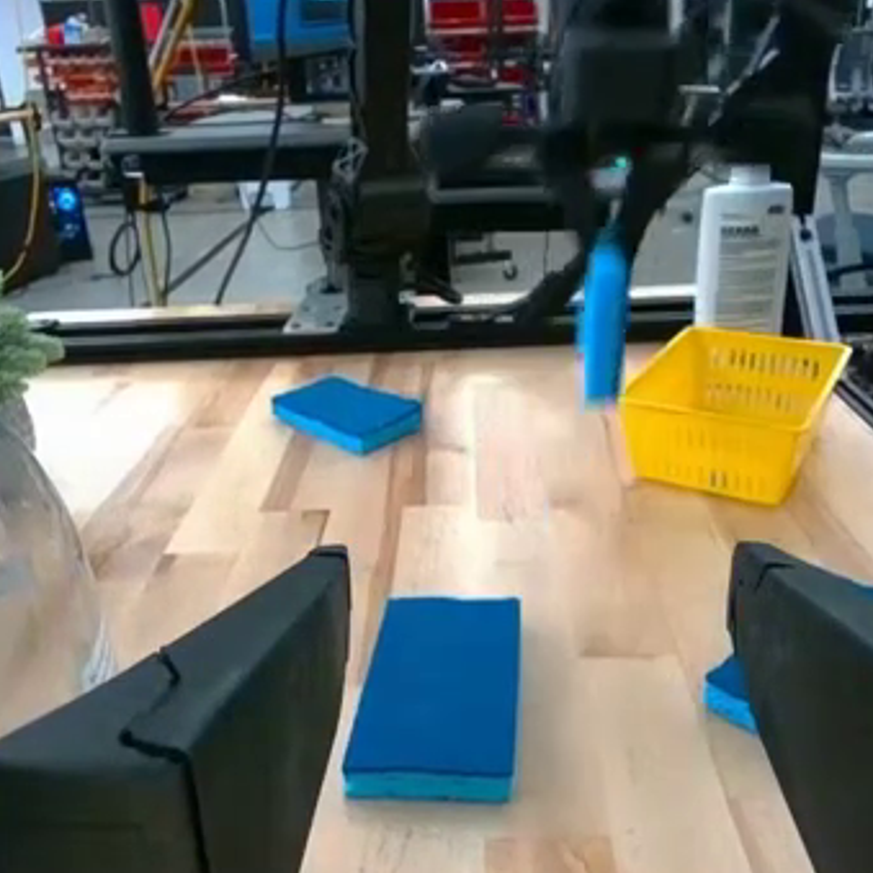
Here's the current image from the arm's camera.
the bottle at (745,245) is the destination; in depth from the camera, the sponge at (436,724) goes farther
In this picture, the bottle is positioned, with respect to the sponge, to the right.
the on-screen vertical direction for getting the sponge to the bottle is up
